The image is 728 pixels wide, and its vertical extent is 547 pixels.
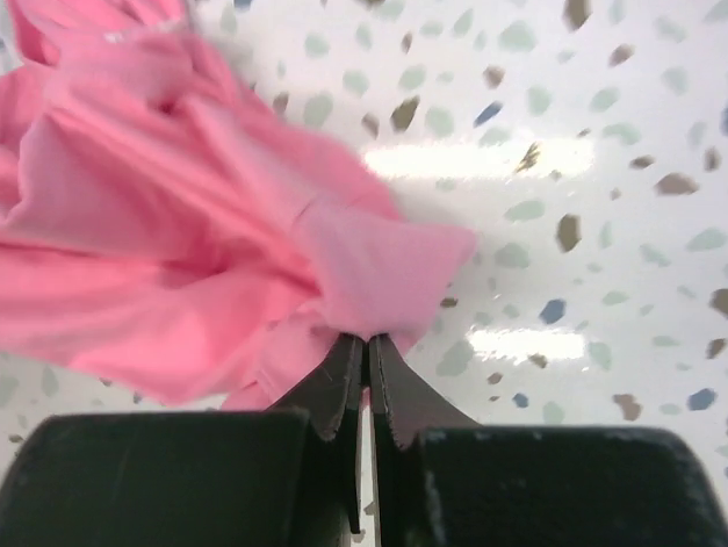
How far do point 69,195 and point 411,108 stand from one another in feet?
0.58

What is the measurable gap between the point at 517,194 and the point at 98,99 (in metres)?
0.22

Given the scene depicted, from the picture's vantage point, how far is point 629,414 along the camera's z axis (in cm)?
26.3

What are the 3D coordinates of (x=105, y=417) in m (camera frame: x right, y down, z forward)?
(-0.020, 0.011, 0.034)

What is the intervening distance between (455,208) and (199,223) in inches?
5.46

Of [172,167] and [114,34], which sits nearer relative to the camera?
[172,167]

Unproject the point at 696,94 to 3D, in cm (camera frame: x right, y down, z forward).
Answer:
(17.8, -9.6, 24.1)

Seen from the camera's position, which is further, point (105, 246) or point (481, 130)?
point (481, 130)

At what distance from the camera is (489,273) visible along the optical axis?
0.26 metres

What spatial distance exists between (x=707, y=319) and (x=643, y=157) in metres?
0.10

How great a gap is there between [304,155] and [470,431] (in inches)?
9.12

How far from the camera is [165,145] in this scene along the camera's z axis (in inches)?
8.59

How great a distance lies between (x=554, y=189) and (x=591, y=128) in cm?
3.8

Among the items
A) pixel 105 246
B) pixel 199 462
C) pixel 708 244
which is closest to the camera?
pixel 199 462

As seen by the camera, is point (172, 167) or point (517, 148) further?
point (517, 148)

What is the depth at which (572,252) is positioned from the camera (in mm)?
257

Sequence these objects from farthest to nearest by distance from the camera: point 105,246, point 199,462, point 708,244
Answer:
point 708,244 → point 105,246 → point 199,462

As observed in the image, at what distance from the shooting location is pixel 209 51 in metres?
0.26

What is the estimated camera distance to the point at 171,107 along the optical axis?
238 mm

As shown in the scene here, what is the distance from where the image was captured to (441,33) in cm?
25.3

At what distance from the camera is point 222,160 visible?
0.22 m

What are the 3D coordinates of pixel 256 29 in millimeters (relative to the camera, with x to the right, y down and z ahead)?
(-62, -140, 264)

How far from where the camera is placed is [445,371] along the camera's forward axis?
0.27m
